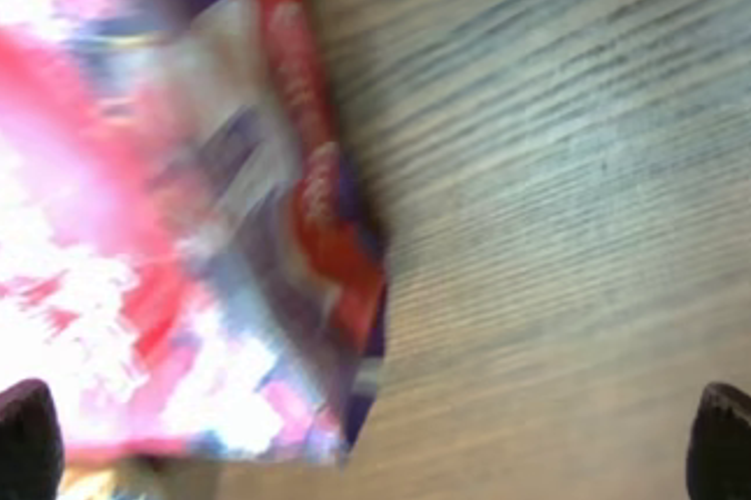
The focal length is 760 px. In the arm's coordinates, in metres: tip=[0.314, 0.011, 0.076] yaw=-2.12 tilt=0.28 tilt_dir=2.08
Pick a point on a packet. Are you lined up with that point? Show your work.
Packet: at (31, 129)
Going straight down, the gripper lands at: (428, 62)
Error right in the picture ≈ -0.054 m
Error up in the picture ≈ 0.021 m (measured parallel to the ground, though from here the point appears below the landing spot)
Picture right, in the arm's axes = (cos(yaw), sin(yaw)) = (cos(-2.12), sin(-2.12)) = (-0.522, -0.853)
Picture up, in the arm's axes = (-sin(yaw), cos(yaw)) = (0.853, -0.522)
Move = error right * picture right + error up * picture up = -0.054 * (-0.522, -0.853) + 0.021 * (0.853, -0.522) = (0.046, 0.035) m
New position = tip + move = (0.314, 0.011) + (0.046, 0.035) = (0.360, 0.046) m
Distance to move = sqrt(0.046^2 + 0.035^2) = 0.058 m
Lined up (within 0.02 m)? 0.058 >= 0.02, so no
